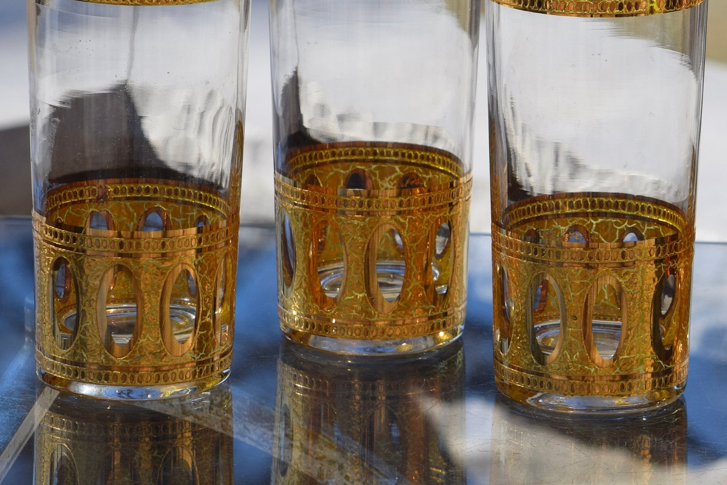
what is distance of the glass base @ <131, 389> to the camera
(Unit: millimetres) 726 mm
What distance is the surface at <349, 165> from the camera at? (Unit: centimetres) 76.5 cm
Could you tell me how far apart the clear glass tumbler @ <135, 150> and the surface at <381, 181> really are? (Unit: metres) 0.092 m
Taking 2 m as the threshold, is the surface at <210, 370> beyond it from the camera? No
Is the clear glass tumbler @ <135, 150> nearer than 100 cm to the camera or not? Yes
